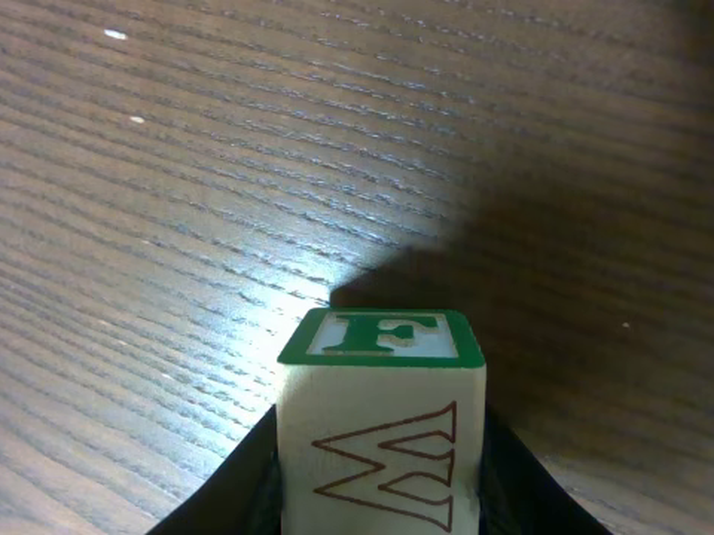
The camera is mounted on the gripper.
Operator: Check whether the distance from the camera to the spot at pixel (x=689, y=397) exceeds 5 centimeters.
Robot: Yes
Operator: Tell me which of the spot at pixel (x=170, y=344) and the spot at pixel (x=705, y=198) is more distant from the lens.
Robot: The spot at pixel (x=170, y=344)
Operator: hey which is further back, the spot at pixel (x=67, y=412) or the spot at pixel (x=397, y=494)
Robot: The spot at pixel (x=67, y=412)
Operator: For the log: distance between the spot at pixel (x=67, y=412) and the spot at pixel (x=170, y=344) in centimetres?
Robot: About 3.8 centimeters
Operator: Verify: the spot at pixel (x=125, y=266) has smaller depth from the camera than the spot at pixel (x=704, y=338).
Robot: No
Operator: Not the pixel distance, the real one: how far is the spot at pixel (x=125, y=266) from the spot at pixel (x=704, y=338) in centimetres?
Robot: About 11.9 centimeters
